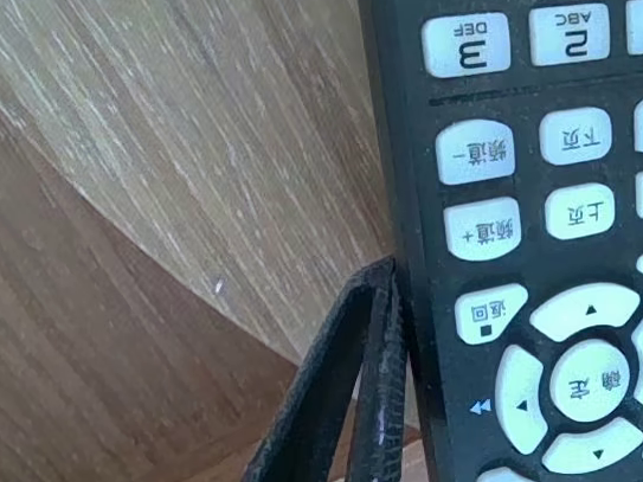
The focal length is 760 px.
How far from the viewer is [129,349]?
0.246 meters

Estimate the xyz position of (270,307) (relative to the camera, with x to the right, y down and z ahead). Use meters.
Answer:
(-0.008, 0.012, 0.137)

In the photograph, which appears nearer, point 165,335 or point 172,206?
point 172,206

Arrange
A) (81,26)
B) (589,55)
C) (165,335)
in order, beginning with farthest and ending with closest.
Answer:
(165,335) → (81,26) → (589,55)

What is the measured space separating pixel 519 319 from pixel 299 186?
45 mm

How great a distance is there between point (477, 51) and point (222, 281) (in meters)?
0.061

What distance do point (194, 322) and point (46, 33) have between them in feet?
0.417

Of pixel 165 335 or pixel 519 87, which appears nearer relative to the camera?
pixel 519 87

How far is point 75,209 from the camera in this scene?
236mm

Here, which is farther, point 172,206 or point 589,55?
point 172,206

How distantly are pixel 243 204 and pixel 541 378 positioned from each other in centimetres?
5.7

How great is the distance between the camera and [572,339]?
0.344 ft

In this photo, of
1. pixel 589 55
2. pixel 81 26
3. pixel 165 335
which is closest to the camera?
pixel 589 55

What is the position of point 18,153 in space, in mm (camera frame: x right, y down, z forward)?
(-79, -23, 231)

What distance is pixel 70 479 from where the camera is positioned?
0.258 meters

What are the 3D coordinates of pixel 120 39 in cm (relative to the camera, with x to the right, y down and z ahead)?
(-2.9, -3.0, 12.7)

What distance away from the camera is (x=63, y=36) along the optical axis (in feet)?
0.418

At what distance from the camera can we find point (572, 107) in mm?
100

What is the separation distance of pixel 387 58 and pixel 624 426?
6.3 centimetres

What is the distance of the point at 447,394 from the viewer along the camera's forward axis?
0.107m

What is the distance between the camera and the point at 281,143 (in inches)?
5.10

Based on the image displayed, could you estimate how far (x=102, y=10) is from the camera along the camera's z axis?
126 mm
